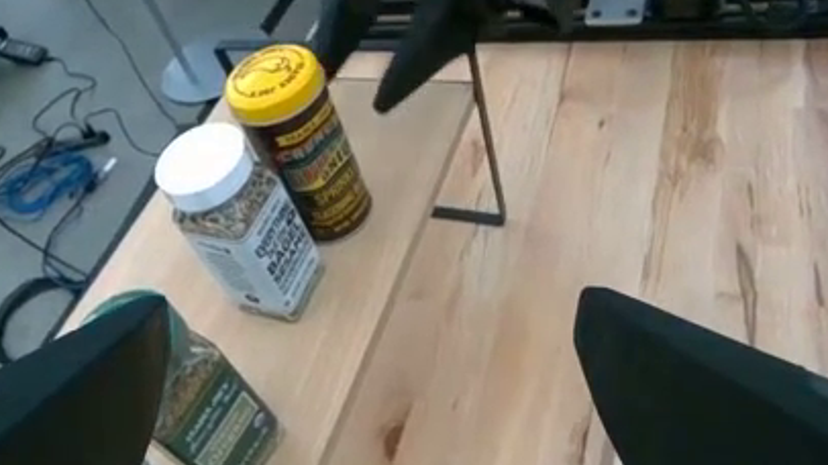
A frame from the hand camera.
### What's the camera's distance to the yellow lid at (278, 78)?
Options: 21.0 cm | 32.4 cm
32.4 cm

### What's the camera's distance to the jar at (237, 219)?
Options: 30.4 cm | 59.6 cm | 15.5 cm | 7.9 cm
30.4 cm

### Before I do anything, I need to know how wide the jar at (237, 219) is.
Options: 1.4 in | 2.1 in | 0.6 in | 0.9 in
2.1 in

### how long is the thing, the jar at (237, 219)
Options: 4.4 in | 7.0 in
4.4 in

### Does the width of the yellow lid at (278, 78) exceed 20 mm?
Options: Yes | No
Yes

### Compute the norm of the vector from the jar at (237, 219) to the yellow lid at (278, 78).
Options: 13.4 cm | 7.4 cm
7.4 cm

